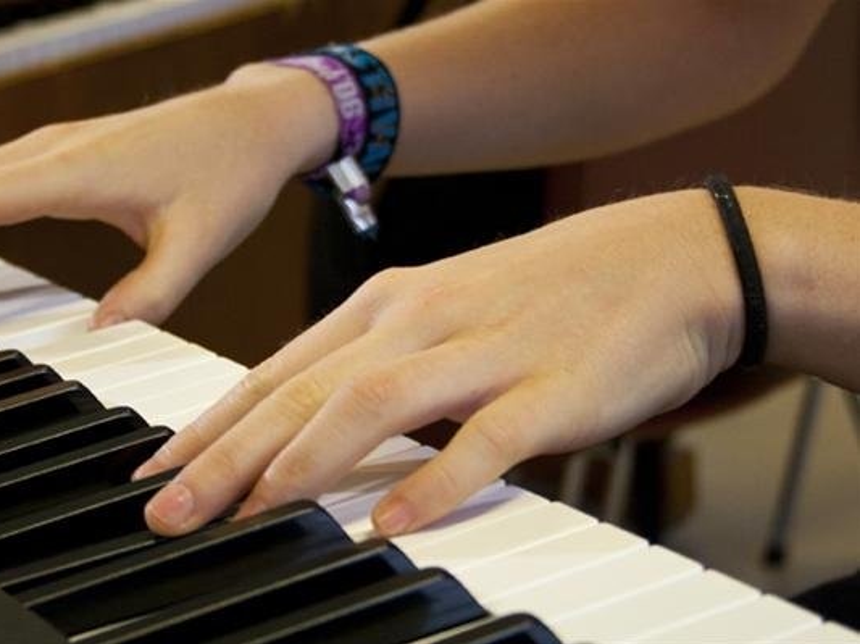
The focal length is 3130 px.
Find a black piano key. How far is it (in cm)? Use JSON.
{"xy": [186, 567], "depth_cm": 76.6}
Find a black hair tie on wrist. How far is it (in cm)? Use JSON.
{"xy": [744, 270], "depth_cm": 85.4}
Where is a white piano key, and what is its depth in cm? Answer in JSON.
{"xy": [599, 585], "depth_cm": 74.9}
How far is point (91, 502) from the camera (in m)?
0.799
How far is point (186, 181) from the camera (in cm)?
100.6
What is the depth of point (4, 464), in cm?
83.9
